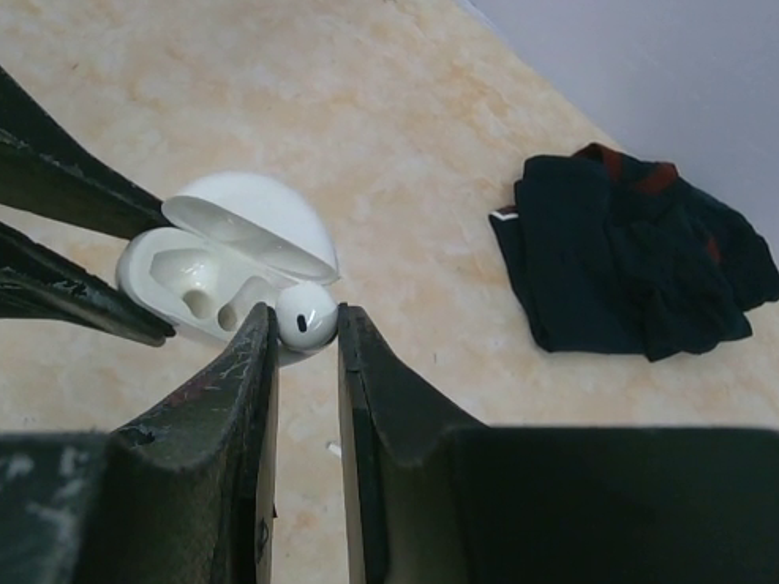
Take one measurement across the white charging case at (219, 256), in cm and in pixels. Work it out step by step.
Real size ≈ 4.6 cm
Opposite edges: (137, 302), (310, 206)
Apparent size = sqrt((310 - 137)^2 + (302 - 206)^2) = 198 px
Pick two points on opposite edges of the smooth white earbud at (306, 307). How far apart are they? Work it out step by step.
Real size ≈ 1.6 cm
Opposite edges: (306, 283), (306, 352)
Apparent size = 352 - 283 = 69 px
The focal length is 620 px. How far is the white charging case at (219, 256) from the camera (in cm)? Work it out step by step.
Distance from the camera = focal length * real size / apparent size = 620 * 4.6 / 198 = 14.4 cm
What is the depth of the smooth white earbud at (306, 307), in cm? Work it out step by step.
Distance from the camera = focal length * real size / apparent size = 620 * 1.6 / 69 = 14.4 cm
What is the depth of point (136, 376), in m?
0.402
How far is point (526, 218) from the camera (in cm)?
52.6
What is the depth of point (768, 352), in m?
0.568
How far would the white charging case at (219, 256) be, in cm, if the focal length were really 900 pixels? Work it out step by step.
Distance from the camera = focal length * real size / apparent size = 900 * 4.6 / 198 = 20.9 cm
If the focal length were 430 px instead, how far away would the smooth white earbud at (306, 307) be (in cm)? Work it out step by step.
Distance from the camera = focal length * real size / apparent size = 430 * 1.6 / 69 = 10.0 cm
